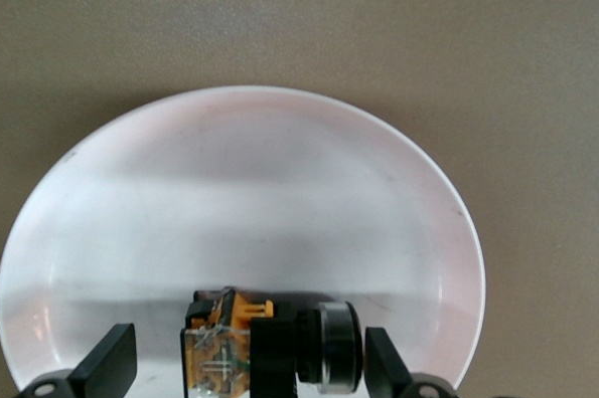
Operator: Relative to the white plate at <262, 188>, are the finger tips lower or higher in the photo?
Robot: lower
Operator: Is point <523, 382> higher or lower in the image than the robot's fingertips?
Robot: lower
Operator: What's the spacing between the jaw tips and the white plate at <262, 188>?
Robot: about 64 mm
